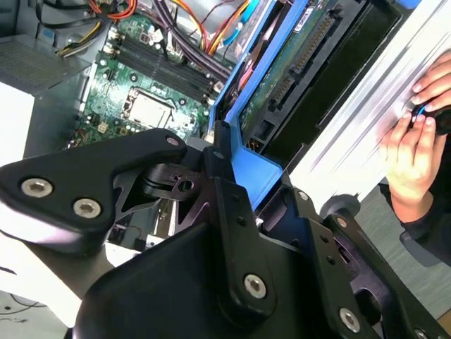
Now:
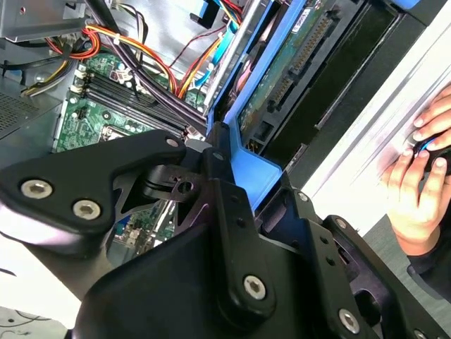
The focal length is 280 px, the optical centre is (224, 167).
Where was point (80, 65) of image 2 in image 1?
[112, 27]
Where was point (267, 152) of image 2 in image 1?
moved
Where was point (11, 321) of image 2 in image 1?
[8, 309]
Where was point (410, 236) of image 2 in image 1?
[407, 196]
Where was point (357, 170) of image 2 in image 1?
[360, 134]
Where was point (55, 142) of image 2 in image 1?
[82, 105]
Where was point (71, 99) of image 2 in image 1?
[101, 61]
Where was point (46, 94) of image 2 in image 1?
[77, 57]
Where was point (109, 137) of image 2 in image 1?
[135, 99]
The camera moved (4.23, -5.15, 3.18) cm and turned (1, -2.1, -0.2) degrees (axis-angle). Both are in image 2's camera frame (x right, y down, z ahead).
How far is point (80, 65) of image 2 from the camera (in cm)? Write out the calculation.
Same point in image 1: (112, 27)
Lens distortion: small
With the camera's turn undone = (112, 27) rotated by (-1, 2.1, 0.2) degrees = (125, 35)
Shift in x = 125 − 80 = 45 px
Pixels from centre = 125 − 224 = -99 px
Depth = (focal length × move right − pixels from centre × move ahead) / shift = (280 × 4.23 − (-99) × 3.18) / 45 = (1184.4 − (-314.82)) / 45 = 1499.22 / 45 = 33.3 cm
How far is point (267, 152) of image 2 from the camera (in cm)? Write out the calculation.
Same point in image 1: it moved, so can't triangulate
Depth by eye ≈ 14.8 cm
